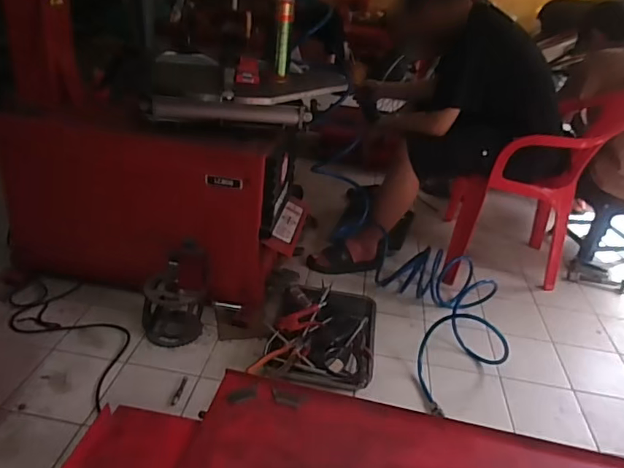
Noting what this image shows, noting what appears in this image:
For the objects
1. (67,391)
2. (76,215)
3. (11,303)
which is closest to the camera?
(67,391)

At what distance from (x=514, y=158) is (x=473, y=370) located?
69.8cm

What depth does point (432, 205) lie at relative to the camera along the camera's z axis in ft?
7.60

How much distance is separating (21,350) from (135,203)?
1.669 ft

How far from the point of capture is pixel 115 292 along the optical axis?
61.62 inches

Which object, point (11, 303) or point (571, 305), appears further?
point (571, 305)

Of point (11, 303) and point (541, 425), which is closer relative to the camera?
point (541, 425)

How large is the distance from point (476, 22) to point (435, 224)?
1010 millimetres

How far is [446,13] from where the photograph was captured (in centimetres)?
158.3

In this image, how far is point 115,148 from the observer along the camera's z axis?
1.47 m

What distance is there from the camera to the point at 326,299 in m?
1.45

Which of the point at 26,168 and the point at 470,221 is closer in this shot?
the point at 26,168

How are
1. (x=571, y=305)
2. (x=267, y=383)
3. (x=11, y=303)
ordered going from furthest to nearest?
(x=571, y=305) → (x=11, y=303) → (x=267, y=383)

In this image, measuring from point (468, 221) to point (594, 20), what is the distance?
3.048ft

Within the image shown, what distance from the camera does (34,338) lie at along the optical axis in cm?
131.6

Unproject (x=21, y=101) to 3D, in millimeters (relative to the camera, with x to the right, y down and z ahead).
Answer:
(-795, -363, 1340)

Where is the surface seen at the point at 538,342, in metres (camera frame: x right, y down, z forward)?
(0.687, 0.328, 1.507)

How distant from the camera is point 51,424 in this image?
110.4 centimetres

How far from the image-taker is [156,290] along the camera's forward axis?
4.345ft

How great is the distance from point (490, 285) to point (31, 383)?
1.28 m

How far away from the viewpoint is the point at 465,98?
148.0cm

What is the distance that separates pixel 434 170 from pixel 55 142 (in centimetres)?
114.1

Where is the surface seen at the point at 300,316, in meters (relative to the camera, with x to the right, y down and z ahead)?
(-0.032, 0.228, 1.388)
